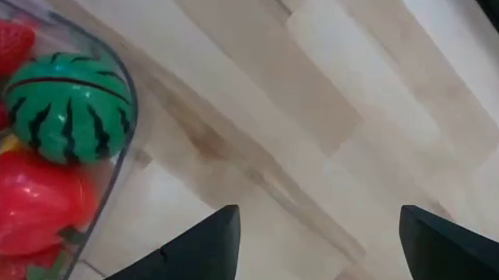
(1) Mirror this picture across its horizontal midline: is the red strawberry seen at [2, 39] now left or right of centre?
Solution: Left.
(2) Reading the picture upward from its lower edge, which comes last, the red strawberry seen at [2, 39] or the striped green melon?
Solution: The red strawberry.
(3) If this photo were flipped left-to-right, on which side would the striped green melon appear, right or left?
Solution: Right.
